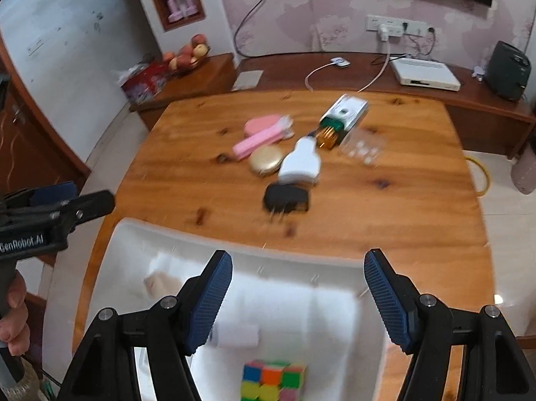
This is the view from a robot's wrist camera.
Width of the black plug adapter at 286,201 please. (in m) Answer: about 0.040 meters
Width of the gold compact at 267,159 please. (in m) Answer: about 0.056 meters
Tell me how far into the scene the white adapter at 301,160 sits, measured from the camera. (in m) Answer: about 0.337 meters
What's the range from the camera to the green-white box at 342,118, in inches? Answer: about 15.0 inches
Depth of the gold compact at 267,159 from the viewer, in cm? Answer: about 35.2 centimeters
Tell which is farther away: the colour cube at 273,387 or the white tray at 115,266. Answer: the white tray
